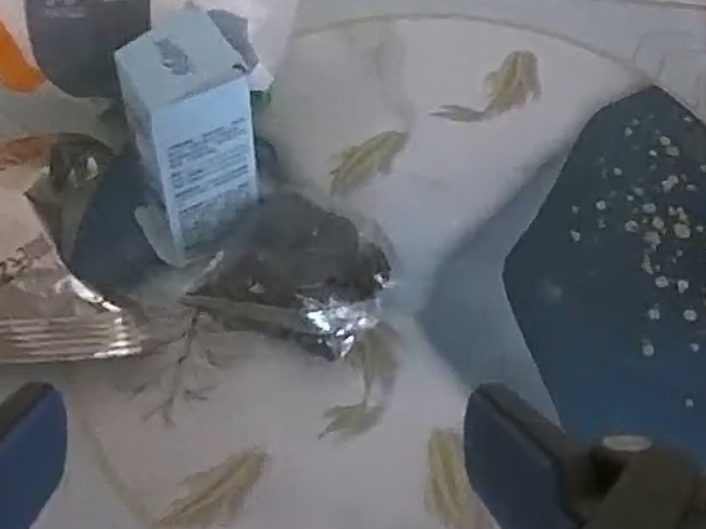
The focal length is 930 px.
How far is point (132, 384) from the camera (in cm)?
27.5
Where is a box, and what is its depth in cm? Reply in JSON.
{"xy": [181, 72], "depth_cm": 25.6}
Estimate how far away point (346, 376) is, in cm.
27.2
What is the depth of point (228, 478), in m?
0.253
